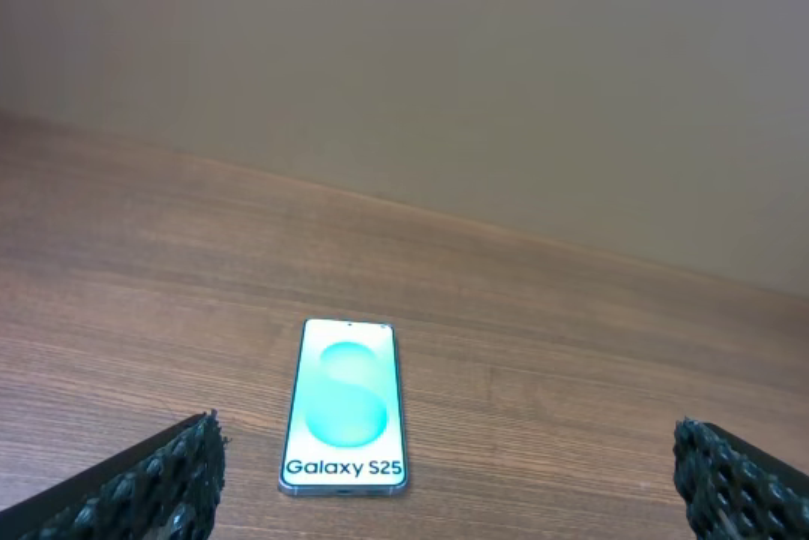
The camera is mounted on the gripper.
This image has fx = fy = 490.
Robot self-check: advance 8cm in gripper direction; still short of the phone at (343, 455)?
yep
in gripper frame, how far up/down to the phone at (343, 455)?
14.3cm down
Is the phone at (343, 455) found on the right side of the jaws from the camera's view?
nope
